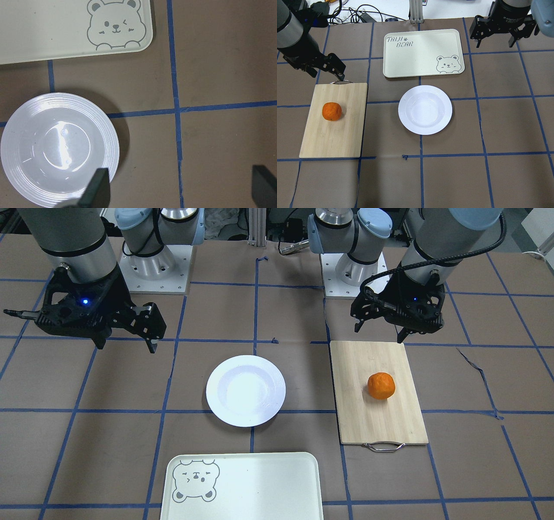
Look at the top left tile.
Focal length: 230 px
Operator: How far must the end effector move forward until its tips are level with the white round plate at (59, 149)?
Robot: 29.7 cm
